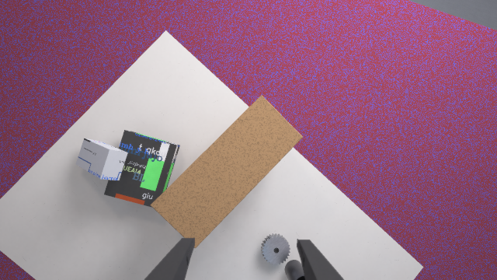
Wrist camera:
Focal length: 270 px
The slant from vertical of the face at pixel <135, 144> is 90°.
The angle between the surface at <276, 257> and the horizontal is 0°.
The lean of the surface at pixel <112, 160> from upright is 40°.
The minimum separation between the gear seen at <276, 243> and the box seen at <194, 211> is 9.7 cm.
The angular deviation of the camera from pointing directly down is 6°.
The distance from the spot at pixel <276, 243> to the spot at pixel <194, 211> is 18.3 cm.
